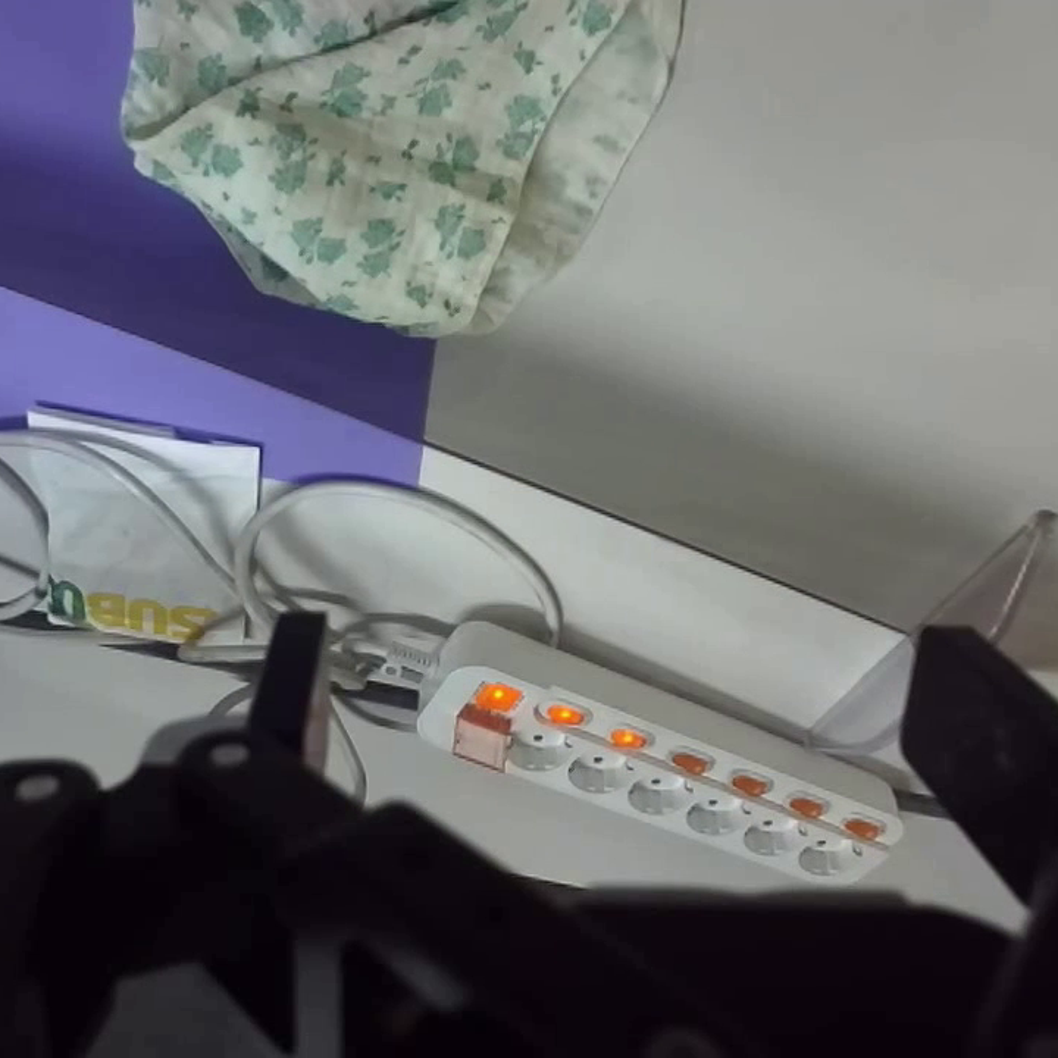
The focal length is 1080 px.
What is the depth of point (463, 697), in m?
0.62
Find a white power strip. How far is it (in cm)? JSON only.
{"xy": [537, 714], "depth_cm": 62.2}
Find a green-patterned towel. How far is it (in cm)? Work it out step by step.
Pixel: (393, 137)
Endpoints: (140, 167), (620, 167)
Size in pixels = 620 - 140 = 480 px
True size ~ 20.2 cm
Distance from the camera = focal length * true size / size in pixels = 1080 * 20.2 / 480 = 45.5 cm
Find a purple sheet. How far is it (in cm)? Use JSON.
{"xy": [34, 210], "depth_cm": 50.5}
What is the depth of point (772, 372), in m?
0.52
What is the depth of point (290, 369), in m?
0.54
